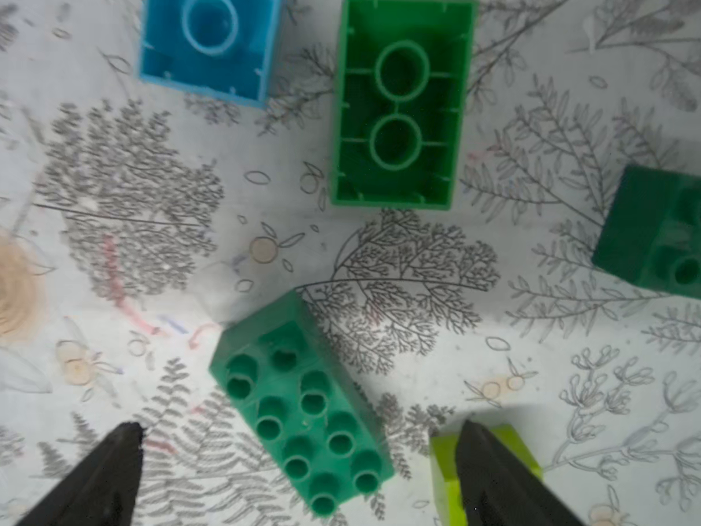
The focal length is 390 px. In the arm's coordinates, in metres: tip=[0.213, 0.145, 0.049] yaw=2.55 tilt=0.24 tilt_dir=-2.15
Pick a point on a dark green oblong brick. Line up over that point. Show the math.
Dark green oblong brick: pixel (299, 405)
Spot straight below the gripper: (301, 380)
Gap right in the picture ≈ -0.001 m
Gap up in the picture ≈ -0.006 m
Picture right, in the arm's axes = (cos(yaw), sin(yaw)) = (cos(2.55), sin(2.55)) = (-0.830, 0.558)
Picture up, in the arm's axes = (-sin(yaw), cos(yaw)) = (-0.558, -0.830)
Move = gap right × picture right + gap up × picture up = -0.001 × (-0.830, 0.558) + (-0.006) × (-0.558, -0.830) = (0.004, 0.004) m
Target = tip + move = (0.213, 0.145) + (0.004, 0.004) = (0.217, 0.149) m
Length of the move = √(0.004² + 0.004²) = 0.006 m
Lined up before the move (within 0.02 m)? 0.006 < 0.02, so yes
